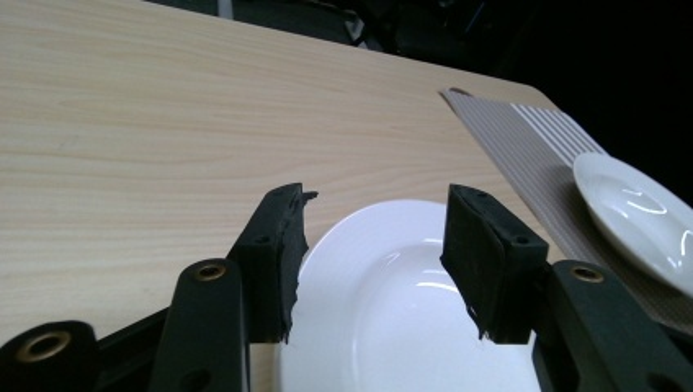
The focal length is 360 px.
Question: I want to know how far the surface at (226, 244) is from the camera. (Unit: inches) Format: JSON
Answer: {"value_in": 8.5}

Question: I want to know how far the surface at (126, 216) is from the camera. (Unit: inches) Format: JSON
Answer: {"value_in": 8.1}

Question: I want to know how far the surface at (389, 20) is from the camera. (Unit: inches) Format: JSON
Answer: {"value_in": 48.6}

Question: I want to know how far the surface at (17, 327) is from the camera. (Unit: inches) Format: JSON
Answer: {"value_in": 6.1}

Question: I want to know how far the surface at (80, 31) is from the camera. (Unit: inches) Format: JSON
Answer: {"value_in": 11.7}

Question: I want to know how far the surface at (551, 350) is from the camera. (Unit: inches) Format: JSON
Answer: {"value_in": 2.6}

